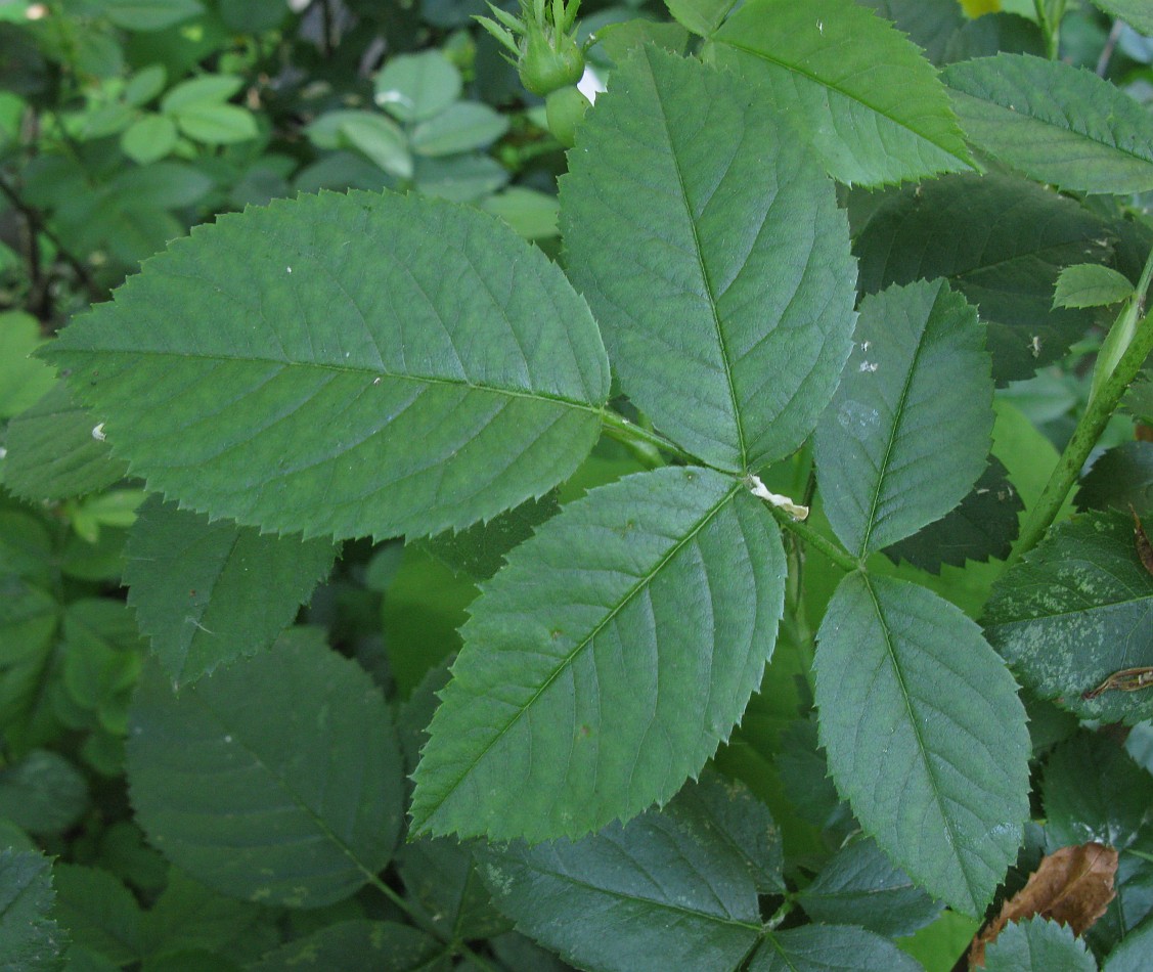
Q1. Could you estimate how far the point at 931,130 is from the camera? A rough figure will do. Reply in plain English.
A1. Maybe 14 cm.

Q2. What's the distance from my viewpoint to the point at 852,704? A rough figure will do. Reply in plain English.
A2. 13 cm.

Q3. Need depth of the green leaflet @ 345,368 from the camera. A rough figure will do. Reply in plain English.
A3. The depth is 13 cm.

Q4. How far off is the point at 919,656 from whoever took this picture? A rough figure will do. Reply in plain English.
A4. About 13 cm.

